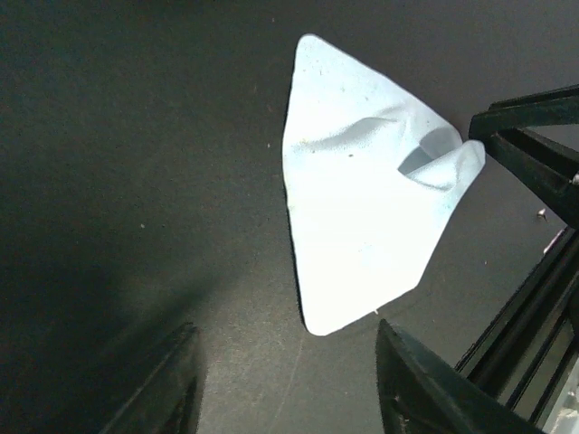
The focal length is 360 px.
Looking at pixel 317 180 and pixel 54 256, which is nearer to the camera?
pixel 54 256

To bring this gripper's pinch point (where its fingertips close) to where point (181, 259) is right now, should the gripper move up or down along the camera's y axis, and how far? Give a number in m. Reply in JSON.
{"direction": "up", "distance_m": 0.019}

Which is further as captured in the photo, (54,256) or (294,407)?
(294,407)

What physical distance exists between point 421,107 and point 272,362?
0.162 m

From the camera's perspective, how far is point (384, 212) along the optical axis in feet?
0.597

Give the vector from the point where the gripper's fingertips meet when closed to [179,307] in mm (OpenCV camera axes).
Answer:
(-39, -3, 26)

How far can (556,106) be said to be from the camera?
0.167 m

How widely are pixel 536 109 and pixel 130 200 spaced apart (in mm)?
192

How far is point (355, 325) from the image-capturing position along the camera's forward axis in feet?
0.545

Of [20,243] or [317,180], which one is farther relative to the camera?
[317,180]

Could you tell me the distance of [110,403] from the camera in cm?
5.6

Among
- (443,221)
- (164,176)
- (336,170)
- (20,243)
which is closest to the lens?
(20,243)

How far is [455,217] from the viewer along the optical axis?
0.217 metres

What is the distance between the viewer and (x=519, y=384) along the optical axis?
0.241 m

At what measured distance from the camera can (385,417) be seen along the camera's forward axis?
8.4 cm

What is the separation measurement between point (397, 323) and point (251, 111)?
0.126 metres

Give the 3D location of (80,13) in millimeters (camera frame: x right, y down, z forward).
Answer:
(-67, -66, 111)

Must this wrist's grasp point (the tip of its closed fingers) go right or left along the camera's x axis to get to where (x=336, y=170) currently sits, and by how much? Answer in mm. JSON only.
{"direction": "right", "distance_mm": 21}

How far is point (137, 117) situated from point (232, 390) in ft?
0.338

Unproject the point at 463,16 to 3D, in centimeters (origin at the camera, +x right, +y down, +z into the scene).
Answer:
(12.0, -14.1, 24.2)

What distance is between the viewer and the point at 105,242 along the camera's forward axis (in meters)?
0.111

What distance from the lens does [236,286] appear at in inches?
5.29

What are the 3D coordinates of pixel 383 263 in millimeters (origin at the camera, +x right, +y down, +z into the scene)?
(47, 22, 178)

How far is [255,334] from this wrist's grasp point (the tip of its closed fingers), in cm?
4.5

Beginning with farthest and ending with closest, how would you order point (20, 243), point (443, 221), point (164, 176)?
point (443, 221)
point (164, 176)
point (20, 243)

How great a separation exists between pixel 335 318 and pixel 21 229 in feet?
0.397

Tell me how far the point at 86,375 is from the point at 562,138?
1.317 ft
